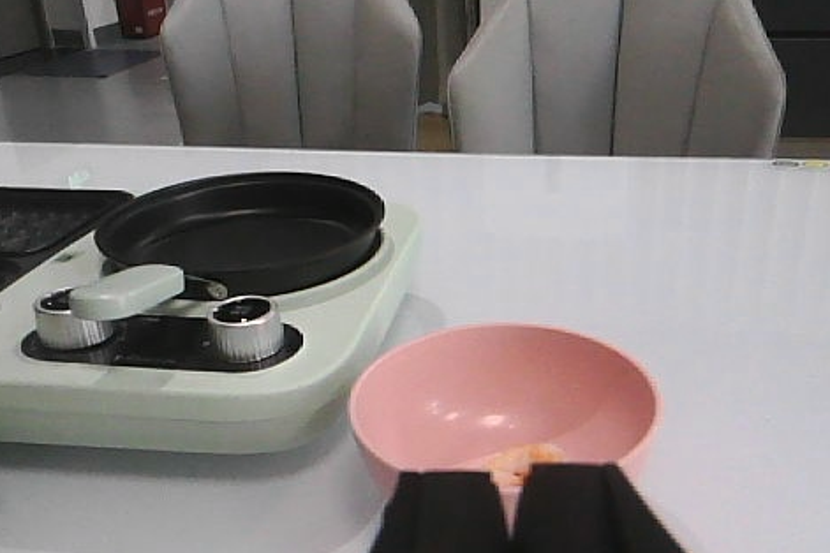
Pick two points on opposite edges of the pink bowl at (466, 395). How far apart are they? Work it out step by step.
True span ≈ 13.1 cm
Edge pixels: (349, 412), (657, 394)
Span in the image = √((657 − 349)² + (412 − 394)²) = 309 px
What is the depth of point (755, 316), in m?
0.57
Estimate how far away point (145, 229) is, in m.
0.54
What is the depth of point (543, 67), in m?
1.31
